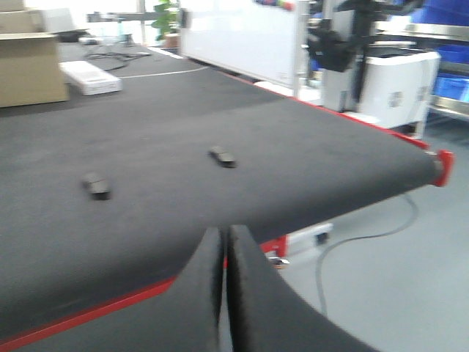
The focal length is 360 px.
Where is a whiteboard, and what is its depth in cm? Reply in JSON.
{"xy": [246, 37], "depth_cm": 163.1}
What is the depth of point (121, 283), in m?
0.562
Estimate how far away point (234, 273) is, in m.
0.096
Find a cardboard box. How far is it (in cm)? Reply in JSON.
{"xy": [31, 77], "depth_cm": 127.0}
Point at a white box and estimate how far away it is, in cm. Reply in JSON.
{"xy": [93, 81], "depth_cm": 146.2}
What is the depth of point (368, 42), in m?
1.751
